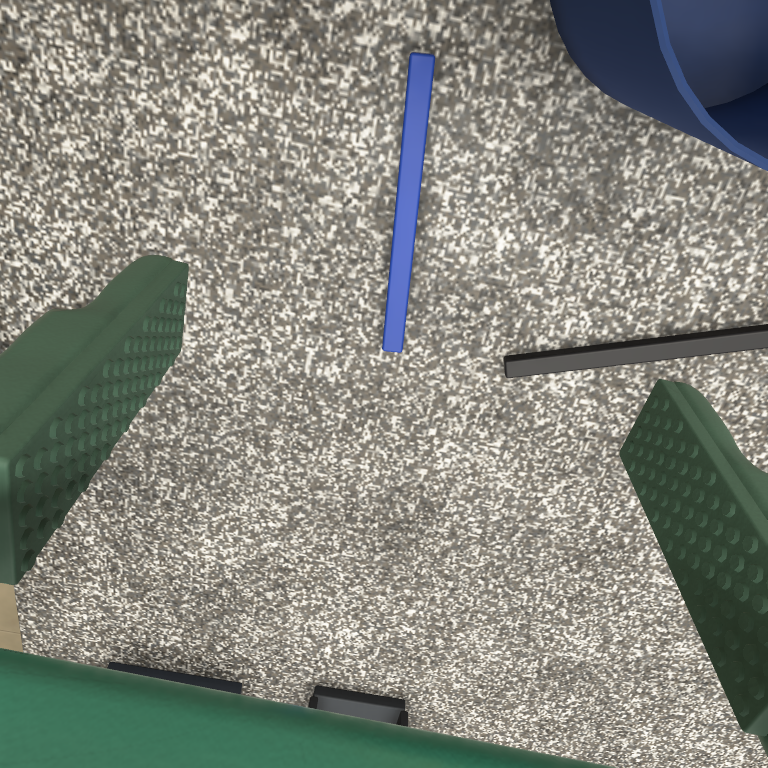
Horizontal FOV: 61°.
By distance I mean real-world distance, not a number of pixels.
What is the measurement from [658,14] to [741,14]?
0.191 m

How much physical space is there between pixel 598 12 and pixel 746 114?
0.120m

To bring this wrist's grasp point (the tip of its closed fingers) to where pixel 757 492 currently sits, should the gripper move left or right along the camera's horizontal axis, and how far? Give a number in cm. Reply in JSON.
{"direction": "right", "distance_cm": 5.6}

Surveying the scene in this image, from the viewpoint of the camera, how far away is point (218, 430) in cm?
48.6

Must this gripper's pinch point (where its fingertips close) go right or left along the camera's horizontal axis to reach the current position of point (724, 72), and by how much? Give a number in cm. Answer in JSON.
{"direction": "right", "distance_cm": 17.5}

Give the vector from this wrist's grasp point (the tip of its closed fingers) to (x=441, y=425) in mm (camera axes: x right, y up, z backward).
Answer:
(34, -35, -328)

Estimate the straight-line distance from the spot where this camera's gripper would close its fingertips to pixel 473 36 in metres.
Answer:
0.276

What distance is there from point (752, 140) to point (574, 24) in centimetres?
9.7

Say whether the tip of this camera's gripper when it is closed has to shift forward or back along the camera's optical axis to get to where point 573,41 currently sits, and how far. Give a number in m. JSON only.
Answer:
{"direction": "forward", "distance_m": 0.174}

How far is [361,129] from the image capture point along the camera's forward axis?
375 millimetres

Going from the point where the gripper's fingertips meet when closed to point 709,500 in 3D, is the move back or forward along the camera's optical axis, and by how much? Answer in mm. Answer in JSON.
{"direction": "back", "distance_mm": 31}

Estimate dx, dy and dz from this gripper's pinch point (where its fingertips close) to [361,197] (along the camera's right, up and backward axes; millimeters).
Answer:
(-21, 109, -248)

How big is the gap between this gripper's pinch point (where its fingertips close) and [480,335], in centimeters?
29.8

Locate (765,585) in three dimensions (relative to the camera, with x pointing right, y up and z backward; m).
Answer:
(0.058, -0.030, -0.098)

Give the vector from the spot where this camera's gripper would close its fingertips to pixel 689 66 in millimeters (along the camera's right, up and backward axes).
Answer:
(156, 165, -200)

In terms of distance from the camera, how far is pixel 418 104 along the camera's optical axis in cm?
35.7

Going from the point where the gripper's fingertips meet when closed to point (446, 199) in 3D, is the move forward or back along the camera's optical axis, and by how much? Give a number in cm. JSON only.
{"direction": "forward", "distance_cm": 24.6}

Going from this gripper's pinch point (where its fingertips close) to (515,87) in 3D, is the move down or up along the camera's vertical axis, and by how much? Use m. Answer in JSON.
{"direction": "up", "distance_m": 0.160}

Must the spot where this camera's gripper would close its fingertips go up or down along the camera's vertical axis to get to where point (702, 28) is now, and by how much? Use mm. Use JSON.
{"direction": "up", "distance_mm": 181}

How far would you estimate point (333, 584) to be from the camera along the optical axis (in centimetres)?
56.2
